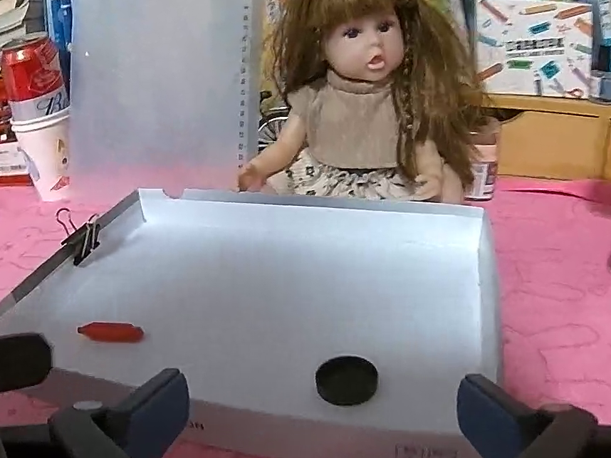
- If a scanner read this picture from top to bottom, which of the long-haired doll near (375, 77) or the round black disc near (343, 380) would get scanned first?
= the long-haired doll
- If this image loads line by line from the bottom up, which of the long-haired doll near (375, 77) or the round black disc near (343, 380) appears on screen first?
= the round black disc
